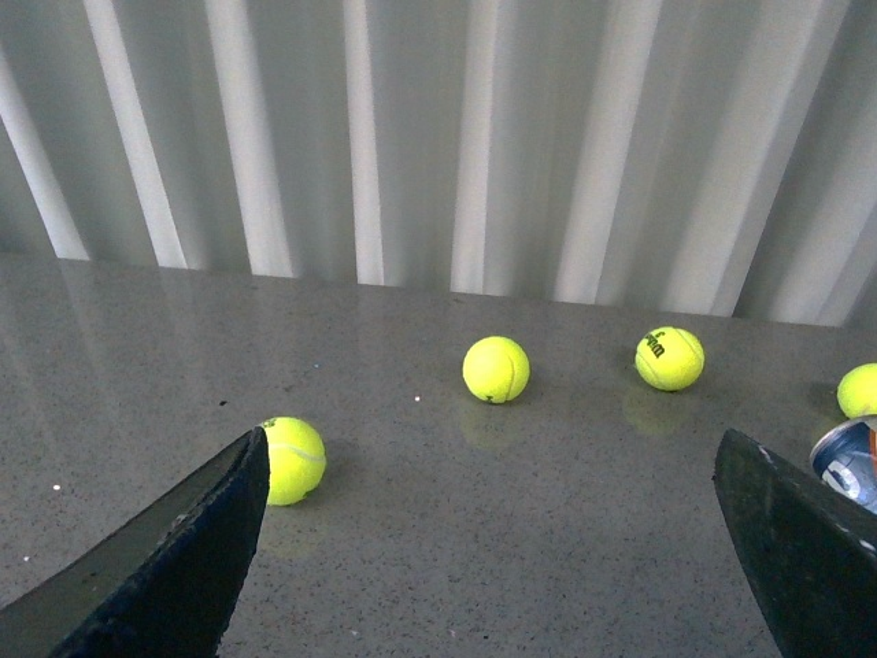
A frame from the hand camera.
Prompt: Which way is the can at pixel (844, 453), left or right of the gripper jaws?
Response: Looks like right.

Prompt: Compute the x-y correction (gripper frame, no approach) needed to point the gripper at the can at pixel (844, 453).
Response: You'd move 27.6 centimetres to the right and 19.1 centimetres down.

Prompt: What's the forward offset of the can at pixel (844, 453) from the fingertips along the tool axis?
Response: Looks like 21.0 centimetres.

